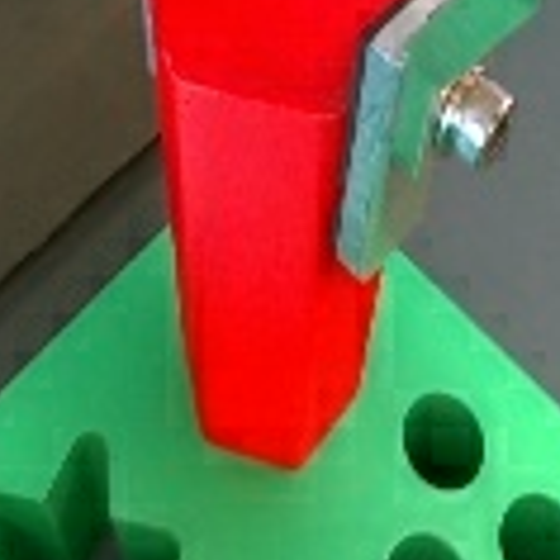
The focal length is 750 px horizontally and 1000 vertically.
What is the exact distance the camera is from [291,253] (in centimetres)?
13.6

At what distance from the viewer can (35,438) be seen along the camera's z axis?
19.8 cm

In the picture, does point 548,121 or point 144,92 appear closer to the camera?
point 144,92

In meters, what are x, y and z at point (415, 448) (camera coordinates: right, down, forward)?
(0.040, 0.037, 0.223)

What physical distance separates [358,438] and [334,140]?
99mm

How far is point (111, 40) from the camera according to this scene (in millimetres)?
287

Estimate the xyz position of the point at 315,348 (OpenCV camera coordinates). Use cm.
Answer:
(0.7, 1.1, 15.6)

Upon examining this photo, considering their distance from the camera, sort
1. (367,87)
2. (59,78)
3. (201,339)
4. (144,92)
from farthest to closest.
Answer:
(144,92), (59,78), (201,339), (367,87)

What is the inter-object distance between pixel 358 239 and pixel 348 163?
0.010 meters

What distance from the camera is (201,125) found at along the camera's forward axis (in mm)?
121

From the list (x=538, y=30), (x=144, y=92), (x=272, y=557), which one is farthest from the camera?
(x=538, y=30)

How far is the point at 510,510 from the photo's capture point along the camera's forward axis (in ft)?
0.655

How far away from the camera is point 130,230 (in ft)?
0.953

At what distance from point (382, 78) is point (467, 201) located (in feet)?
0.669

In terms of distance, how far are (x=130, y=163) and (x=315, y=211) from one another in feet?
0.630

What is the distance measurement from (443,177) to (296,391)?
16.3cm

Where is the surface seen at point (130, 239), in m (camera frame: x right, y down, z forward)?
(-0.059, -0.012, 0.288)

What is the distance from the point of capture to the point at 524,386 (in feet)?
0.696

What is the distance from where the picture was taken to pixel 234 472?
0.197 metres

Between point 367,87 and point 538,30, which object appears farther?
point 538,30

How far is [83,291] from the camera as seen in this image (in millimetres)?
277

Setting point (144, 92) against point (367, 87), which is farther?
point (144, 92)

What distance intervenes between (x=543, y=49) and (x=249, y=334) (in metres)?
0.241
